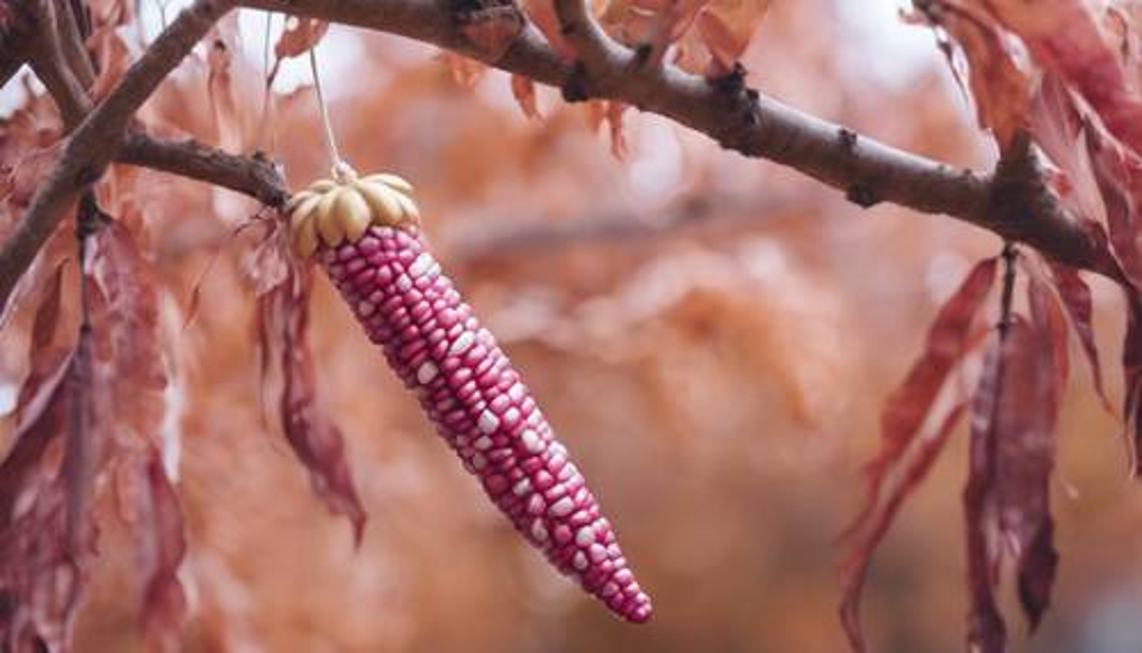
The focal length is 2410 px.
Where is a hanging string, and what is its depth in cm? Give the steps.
Pixel: (325, 119)
Opposite edges: (309, 49), (341, 176)
Size in pixels = √((341 - 309)² + (176 - 49)²) = 131 px
Actual size ≈ 4.3 cm
Distance = focal length × actual size / size in pixels = 2410 × 4.3 / 131 = 79.1 cm
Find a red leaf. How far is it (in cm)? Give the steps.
Pixel: (304, 391)
Opposite edges: (270, 236), (357, 539)
Size in pixels = √((357 - 270)² + (539 - 236)²) = 315 px
Actual size ≈ 11.5 cm
Distance = focal length × actual size / size in pixels = 2410 × 11.5 / 315 = 88.0 cm
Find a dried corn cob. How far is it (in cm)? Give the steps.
Pixel: (457, 373)
Opposite edges: (320, 181), (636, 619)
Size in pixels = √((636 - 320)² + (619 - 181)²) = 540 px
Actual size ≈ 16.8 cm
Distance = focal length × actual size / size in pixels = 2410 × 16.8 / 540 = 75.0 cm
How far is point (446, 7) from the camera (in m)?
0.744
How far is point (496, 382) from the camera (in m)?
0.750
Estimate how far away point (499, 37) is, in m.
0.746
